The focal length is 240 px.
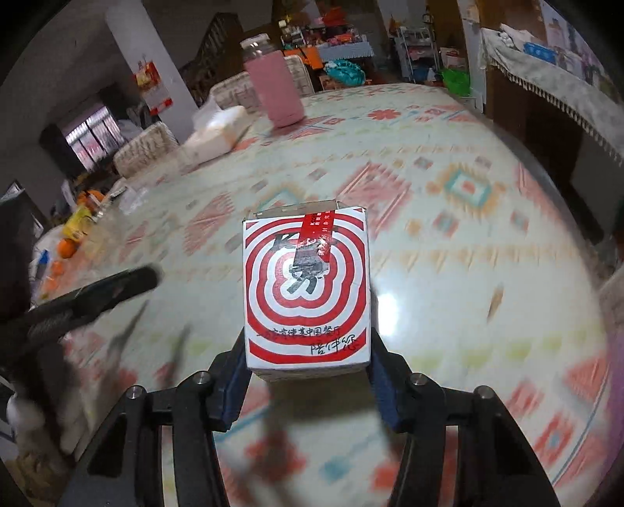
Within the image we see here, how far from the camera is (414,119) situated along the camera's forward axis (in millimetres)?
271

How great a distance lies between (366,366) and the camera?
90 mm

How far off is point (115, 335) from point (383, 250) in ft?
0.971

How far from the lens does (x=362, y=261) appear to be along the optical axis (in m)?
0.096

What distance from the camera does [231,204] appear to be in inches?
10.40

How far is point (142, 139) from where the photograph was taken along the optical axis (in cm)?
66.4

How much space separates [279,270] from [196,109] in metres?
3.241

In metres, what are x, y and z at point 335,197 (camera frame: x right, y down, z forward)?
(0.025, -0.066, 0.212)

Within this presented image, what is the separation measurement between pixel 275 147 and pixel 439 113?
0.869 feet

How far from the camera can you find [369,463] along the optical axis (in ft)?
0.292

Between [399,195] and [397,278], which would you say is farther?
[399,195]

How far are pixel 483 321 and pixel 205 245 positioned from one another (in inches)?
9.82

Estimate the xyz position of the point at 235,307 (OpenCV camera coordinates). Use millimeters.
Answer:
(-54, 29, 174)

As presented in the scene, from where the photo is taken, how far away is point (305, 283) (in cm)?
9.6

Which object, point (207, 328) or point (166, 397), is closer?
point (166, 397)

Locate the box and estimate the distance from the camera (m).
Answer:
[306, 289], 0.095 m

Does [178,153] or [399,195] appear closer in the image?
[399,195]

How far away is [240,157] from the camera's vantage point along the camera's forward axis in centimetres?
34.9
